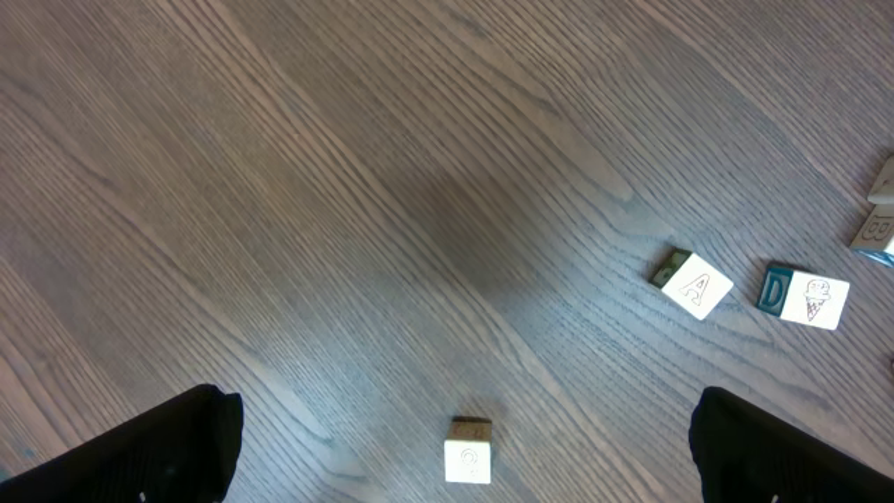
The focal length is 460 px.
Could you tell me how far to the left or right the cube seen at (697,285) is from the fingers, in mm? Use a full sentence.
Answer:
The side offset from the fingertips to the cube seen at (697,285) works out to 151 millimeters right.
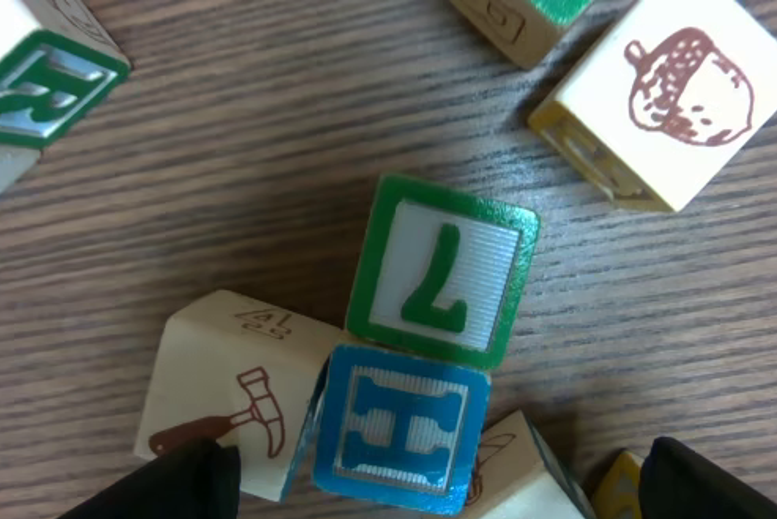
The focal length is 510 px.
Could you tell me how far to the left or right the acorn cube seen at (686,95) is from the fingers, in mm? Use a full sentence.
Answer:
The side offset from the fingertips to the acorn cube seen at (686,95) works out to 46 millimeters right.
